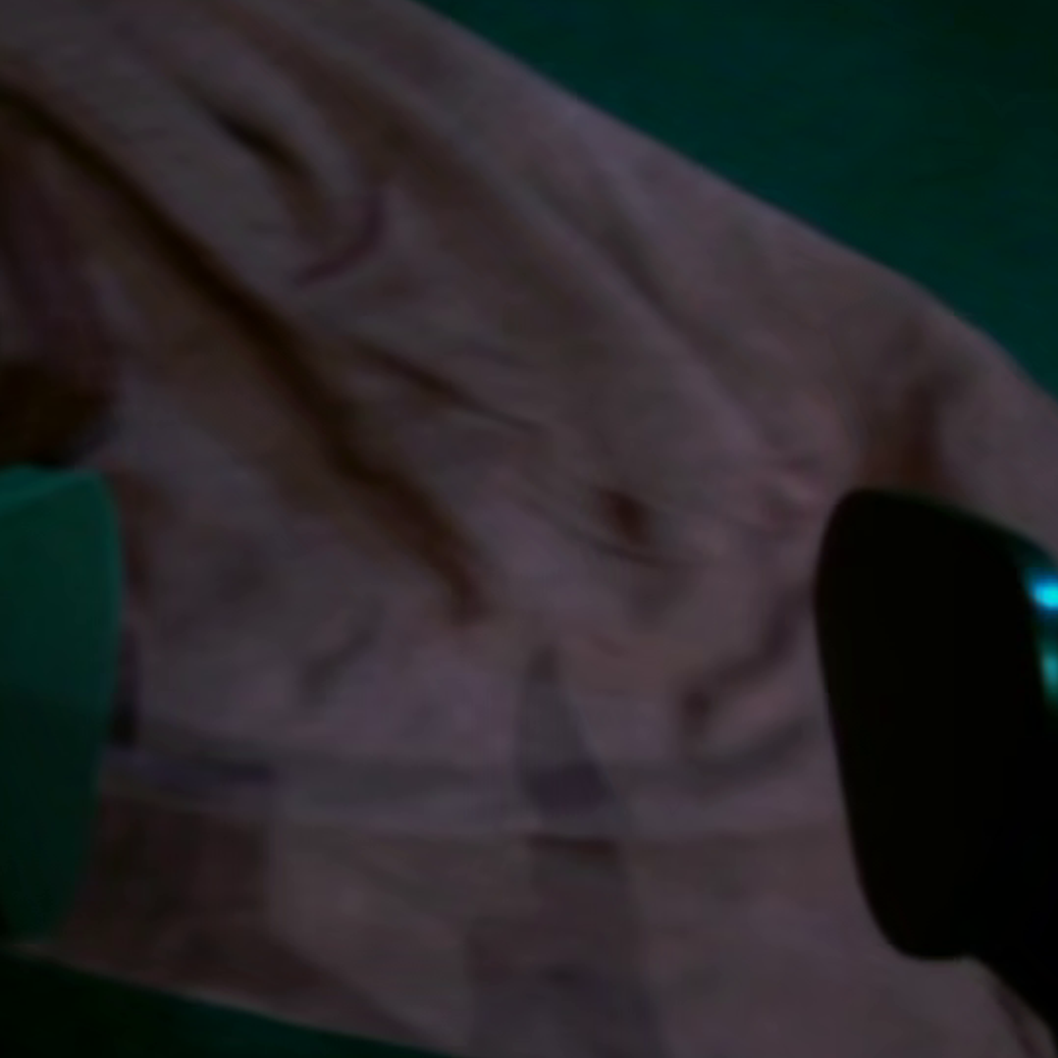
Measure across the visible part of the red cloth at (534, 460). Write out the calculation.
True size: about 18.3 cm
Edge pixels: (390, 1039), (618, 126)
Size in pixels = sqrt((618 - 390)^2 + (1039 - 126)^2) = 941 px
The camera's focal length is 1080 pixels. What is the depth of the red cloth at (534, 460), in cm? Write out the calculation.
Distance = focal length * true size / size in pixels = 1080 * 18.3 / 941 = 21.0 cm
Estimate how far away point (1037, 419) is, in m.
0.203
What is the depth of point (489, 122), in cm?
19.9
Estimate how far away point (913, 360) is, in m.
0.209
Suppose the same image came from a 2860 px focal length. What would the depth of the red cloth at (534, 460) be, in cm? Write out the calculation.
Distance = focal length * true size / size in pixels = 2860 * 18.3 / 941 = 55.6 cm
